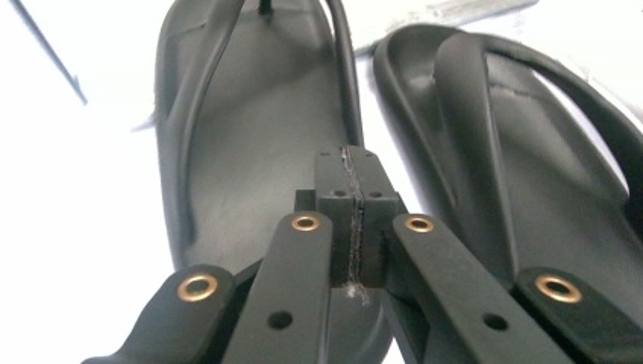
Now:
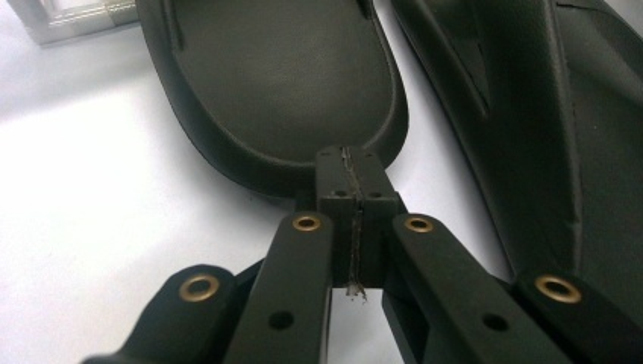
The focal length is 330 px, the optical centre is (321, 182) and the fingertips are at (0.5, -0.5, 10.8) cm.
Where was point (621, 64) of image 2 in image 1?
[566, 149]
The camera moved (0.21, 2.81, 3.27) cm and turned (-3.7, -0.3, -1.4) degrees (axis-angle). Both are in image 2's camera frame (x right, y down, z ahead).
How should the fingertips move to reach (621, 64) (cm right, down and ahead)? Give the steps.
Same point in image 1: (566, 149)
Lens distortion: small
With the camera's turn undone = (566, 149) rotated by (3.7, 0.3, 1.4) degrees = (572, 133)
Disparity in y = 133 − 64 = 69 px
Pixels from centre = 133 − 182 = -49 px
Depth = (focal length × move down − pixels from centre × move ahead) ÷ disparity = (330 × 2.81 − (-49) × 3.27) ÷ 69 = (927.3 − (-160.23)) ÷ 69 = 1087.53 ÷ 69 = 15.8 cm
Right of the camera = (x − centre x) × depth ÷ focal length = (621 − 321) × 15.8 ÷ 330 = 14.4 cm
Down from the camera = (y − centre y) × depth ÷ focal length = (64 − 182) × 15.8 ÷ 330 = -5.6 cm
From the fingertips = (right, down, depth) − fingertips = (14.4, -5.6, 15.8) − (0.5, -0.5, 10.8) = (13.9, -5.1, 5.0) cm
Between the fingers? no
